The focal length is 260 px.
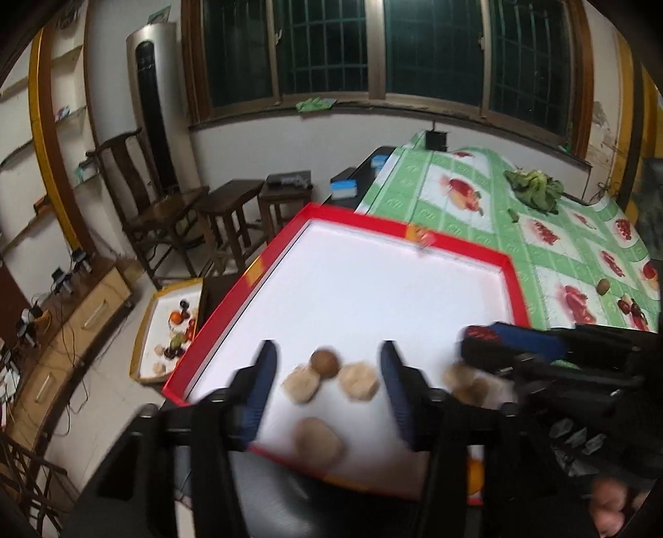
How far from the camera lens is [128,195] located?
1.055 m

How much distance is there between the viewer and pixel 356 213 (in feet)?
0.950

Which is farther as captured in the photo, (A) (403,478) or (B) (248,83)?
(B) (248,83)

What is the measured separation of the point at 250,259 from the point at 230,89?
1.233m

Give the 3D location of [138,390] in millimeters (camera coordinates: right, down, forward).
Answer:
(-882, 512, 859)

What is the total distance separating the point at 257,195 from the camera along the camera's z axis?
1251 millimetres

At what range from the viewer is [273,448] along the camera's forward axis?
13.5cm

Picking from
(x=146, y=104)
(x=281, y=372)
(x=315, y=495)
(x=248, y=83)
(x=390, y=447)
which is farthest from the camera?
(x=248, y=83)

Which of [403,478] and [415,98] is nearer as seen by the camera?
[403,478]

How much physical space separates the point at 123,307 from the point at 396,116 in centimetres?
195.8

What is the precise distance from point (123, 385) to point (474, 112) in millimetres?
2313

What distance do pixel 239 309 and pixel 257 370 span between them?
0.121 meters

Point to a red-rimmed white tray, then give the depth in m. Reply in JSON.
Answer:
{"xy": [414, 232], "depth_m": 0.271}

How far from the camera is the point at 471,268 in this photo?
10.30 inches

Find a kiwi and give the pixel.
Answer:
(603, 286)

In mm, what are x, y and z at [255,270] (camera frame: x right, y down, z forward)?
(-66, -9, 227)

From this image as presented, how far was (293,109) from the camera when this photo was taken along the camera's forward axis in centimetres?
122.8

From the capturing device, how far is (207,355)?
0.178 metres

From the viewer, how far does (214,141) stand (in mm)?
1477
